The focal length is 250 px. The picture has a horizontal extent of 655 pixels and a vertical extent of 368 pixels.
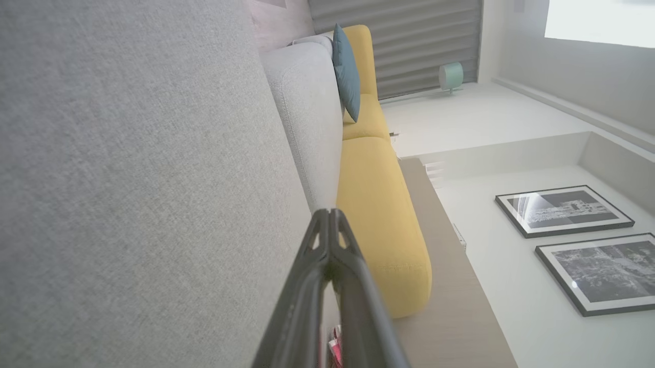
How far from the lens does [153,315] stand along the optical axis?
146 mm

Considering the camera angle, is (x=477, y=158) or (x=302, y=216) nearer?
(x=302, y=216)

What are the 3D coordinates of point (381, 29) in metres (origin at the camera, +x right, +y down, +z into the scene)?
(0.695, -2.136, 3.171)

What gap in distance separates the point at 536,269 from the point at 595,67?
194.0cm

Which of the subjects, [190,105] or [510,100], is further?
[510,100]

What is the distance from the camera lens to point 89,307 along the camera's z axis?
115 mm

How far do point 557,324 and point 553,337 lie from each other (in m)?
0.07

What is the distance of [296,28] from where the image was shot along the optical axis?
7.227ft

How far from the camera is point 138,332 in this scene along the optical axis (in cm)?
13.6

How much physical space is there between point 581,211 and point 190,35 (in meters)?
2.17

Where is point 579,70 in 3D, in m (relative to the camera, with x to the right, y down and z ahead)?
(2.231, -1.106, 2.092)

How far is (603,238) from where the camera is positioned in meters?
1.32

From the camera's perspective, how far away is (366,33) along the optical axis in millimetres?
2539

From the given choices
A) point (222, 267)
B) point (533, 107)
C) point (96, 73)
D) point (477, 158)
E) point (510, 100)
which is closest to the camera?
point (96, 73)

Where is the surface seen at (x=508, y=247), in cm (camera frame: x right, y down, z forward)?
(105.8, 30.5, 143.7)

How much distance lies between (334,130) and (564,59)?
2644 millimetres

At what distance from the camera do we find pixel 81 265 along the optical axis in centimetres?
11.3

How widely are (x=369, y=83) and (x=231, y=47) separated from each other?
2722mm

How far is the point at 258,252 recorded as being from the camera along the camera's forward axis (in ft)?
0.86

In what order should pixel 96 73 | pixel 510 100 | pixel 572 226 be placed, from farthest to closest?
pixel 510 100 > pixel 572 226 > pixel 96 73

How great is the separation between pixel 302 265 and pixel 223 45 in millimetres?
270

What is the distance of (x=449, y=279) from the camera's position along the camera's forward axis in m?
1.05

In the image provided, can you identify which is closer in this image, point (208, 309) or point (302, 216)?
point (208, 309)
